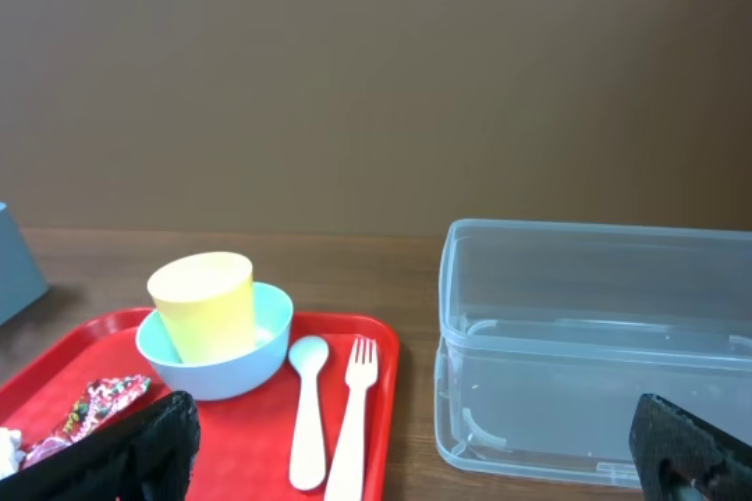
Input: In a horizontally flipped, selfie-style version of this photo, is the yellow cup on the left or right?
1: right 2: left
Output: 1: right
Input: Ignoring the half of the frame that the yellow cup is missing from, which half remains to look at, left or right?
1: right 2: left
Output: 2: left
